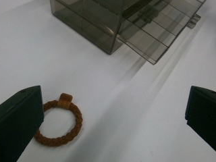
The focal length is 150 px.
Measured from the camera, the spot at x=210, y=68 is 261 millimetres away.
In this image, the depth of the spot at x=83, y=69 is roughly 209 millimetres.
The spot at x=165, y=111 and the spot at x=210, y=68 are 132 millimetres apart.
The spot at x=186, y=152 is at a depth of 179 millimetres.
The z-distance from the camera to the spot at x=165, y=111 is 201 millimetres.
Seen from the camera, of the spot at x=117, y=49 and the spot at x=210, y=54 the further one is the spot at x=210, y=54.
From the spot at x=210, y=54 to the spot at x=186, y=152 it is 195 millimetres.
